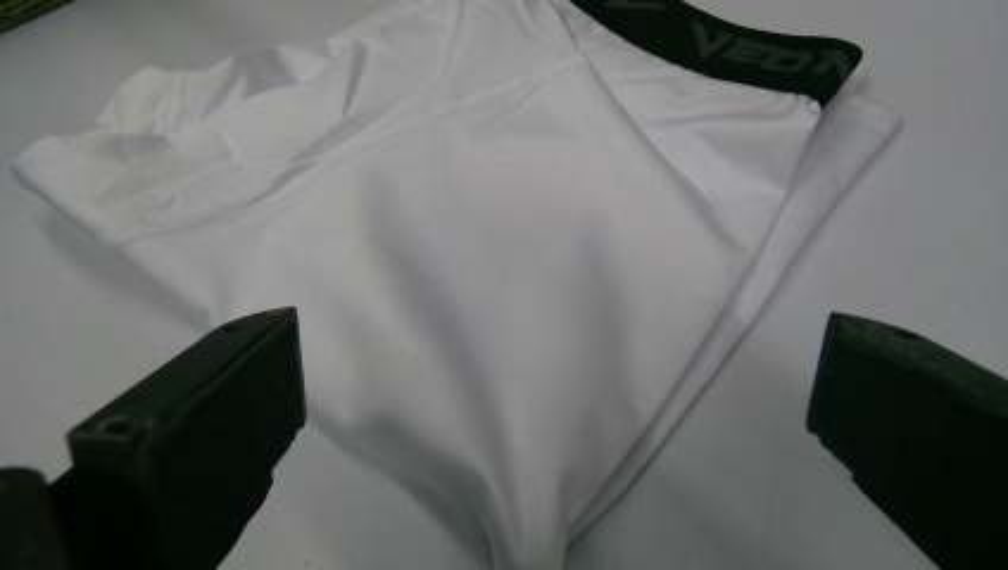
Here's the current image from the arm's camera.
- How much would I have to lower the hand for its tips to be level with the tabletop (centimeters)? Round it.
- 4 cm
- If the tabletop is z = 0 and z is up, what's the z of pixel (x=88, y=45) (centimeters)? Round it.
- 0 cm
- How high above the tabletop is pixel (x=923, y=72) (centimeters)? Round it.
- 0 cm
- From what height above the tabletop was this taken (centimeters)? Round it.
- 13 cm
